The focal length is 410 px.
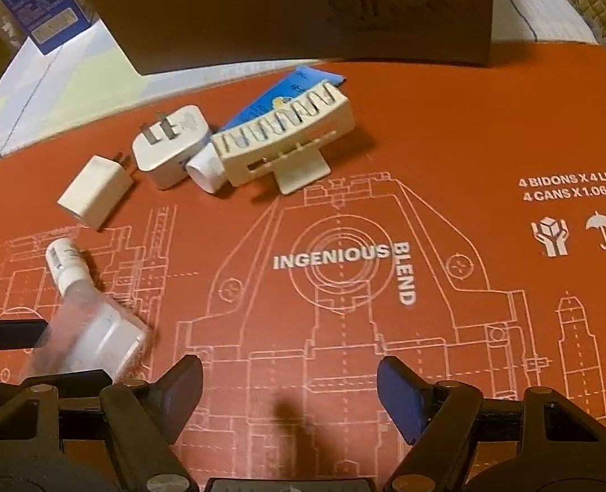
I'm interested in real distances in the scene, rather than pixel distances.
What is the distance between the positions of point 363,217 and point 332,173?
0.040m

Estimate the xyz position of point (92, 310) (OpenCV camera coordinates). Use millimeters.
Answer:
(-137, 41, 245)

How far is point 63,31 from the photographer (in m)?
0.491

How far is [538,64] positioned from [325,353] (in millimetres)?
280

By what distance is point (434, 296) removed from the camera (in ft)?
0.696

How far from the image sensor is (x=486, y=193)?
235 millimetres

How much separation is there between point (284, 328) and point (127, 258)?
12.9cm

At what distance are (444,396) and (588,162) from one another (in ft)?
0.735

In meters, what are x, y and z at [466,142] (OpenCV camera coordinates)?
(0.108, -0.069, 0.257)

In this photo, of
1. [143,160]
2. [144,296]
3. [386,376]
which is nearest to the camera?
[386,376]

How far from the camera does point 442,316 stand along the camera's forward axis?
8.12 inches

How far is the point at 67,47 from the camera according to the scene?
0.497m

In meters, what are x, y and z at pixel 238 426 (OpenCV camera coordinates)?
(-0.033, 0.094, 0.202)

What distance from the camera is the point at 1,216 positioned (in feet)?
1.139

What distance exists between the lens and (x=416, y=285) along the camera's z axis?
0.218 meters

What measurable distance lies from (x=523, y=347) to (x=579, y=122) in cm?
17.4

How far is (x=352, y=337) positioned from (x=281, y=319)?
40 millimetres

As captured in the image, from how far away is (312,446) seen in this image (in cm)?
18.9

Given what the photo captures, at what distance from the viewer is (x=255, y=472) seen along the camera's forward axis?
188 millimetres

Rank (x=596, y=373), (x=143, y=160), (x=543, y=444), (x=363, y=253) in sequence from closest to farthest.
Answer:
1. (x=543, y=444)
2. (x=596, y=373)
3. (x=363, y=253)
4. (x=143, y=160)

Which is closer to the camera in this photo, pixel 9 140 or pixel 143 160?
pixel 143 160

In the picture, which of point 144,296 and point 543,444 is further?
point 144,296
